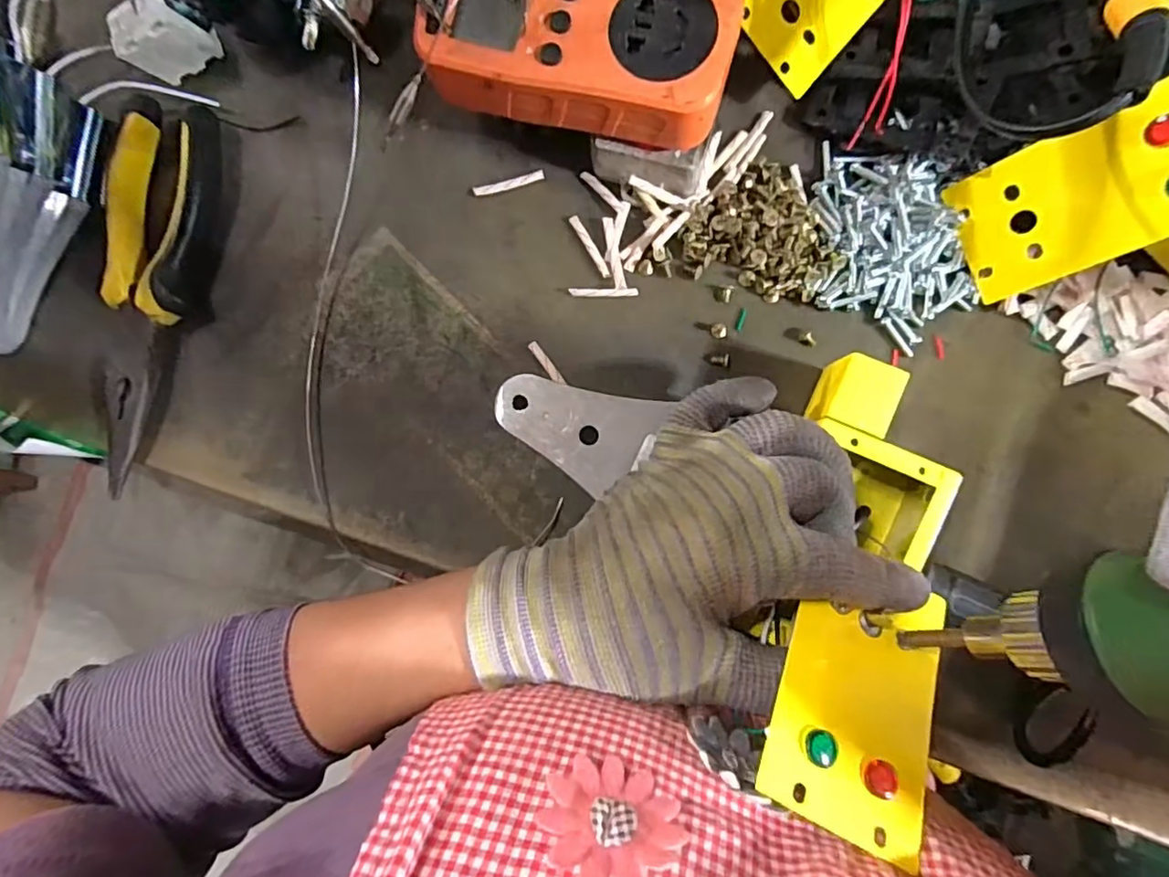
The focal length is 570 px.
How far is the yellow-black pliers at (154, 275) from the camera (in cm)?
28.6
